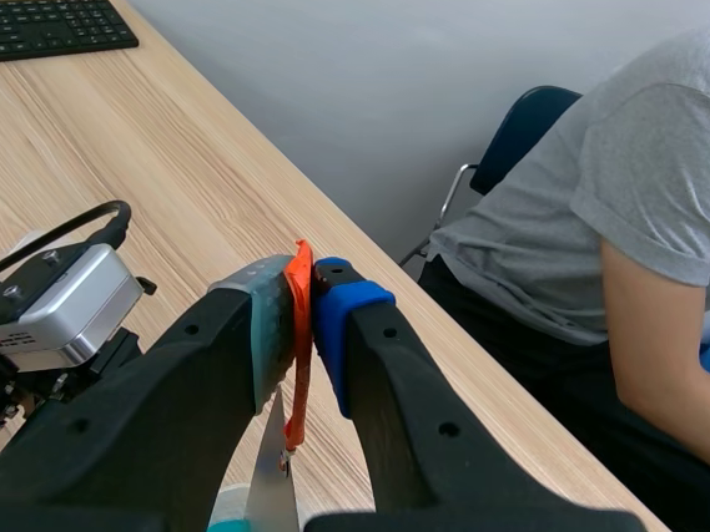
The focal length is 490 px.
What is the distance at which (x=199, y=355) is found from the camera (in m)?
0.080

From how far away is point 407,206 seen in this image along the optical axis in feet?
3.660

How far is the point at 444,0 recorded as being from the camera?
77.6 cm

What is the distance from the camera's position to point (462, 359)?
0.518 meters

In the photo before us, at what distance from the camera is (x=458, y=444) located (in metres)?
0.064

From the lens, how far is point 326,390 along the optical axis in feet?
1.480

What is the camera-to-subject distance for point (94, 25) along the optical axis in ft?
2.217

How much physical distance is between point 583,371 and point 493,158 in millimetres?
390

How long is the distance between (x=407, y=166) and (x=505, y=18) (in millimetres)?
335

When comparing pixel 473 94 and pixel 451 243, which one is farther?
pixel 473 94

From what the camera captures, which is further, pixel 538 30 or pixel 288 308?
pixel 538 30

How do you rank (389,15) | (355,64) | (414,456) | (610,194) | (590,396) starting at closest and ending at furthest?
(414,456) < (610,194) < (590,396) < (389,15) < (355,64)

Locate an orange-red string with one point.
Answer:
[298,380]

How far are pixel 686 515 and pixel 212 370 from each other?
0.786 m

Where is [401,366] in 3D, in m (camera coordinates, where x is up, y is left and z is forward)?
(-0.016, -0.007, 0.079)

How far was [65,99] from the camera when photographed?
0.591 meters

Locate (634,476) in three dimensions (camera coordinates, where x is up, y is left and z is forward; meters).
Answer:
(-0.299, -0.396, 0.685)

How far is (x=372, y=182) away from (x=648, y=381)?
0.675 meters
